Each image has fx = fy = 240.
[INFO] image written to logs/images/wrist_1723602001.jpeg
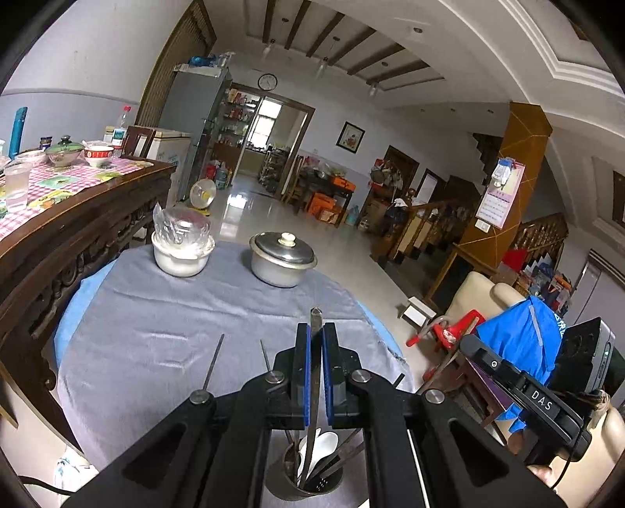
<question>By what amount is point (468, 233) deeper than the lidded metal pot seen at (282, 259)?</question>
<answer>Approximately 1.34 metres.</answer>
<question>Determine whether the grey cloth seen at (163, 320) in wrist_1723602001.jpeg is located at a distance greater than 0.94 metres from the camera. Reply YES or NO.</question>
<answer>NO</answer>
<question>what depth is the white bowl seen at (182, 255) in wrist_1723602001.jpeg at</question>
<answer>That's 0.52 metres.</answer>
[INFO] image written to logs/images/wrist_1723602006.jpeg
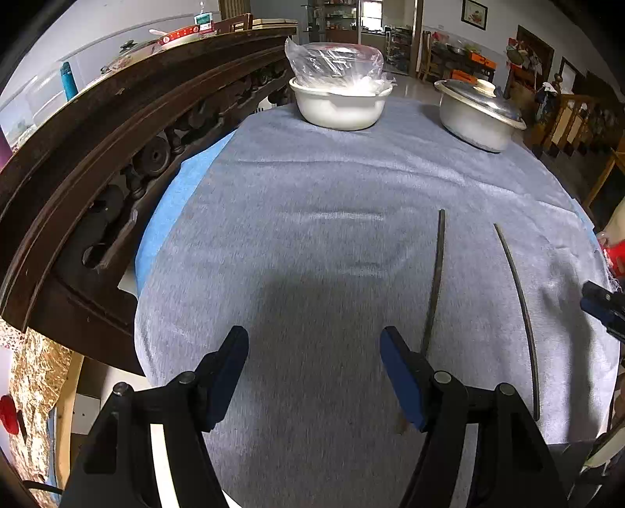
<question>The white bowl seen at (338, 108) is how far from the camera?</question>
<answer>Estimated at 0.32 metres.</answer>
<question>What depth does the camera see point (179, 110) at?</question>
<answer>Its depth is about 0.26 metres.</answer>
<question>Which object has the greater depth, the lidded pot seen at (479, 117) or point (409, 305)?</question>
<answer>The more distant is the lidded pot seen at (479, 117).</answer>
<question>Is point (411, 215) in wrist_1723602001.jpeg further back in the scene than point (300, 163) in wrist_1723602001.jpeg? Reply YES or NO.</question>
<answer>NO</answer>
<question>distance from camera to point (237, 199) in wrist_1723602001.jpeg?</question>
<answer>Its depth is about 3.66 metres.</answer>
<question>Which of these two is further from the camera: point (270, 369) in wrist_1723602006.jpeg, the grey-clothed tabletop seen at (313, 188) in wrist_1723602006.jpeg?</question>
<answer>The grey-clothed tabletop seen at (313, 188) in wrist_1723602006.jpeg is further.</answer>
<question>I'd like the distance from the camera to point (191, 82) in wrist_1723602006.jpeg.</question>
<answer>About 0.25 metres.</answer>
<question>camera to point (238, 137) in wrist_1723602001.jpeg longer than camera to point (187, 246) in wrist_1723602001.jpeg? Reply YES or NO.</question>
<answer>YES</answer>
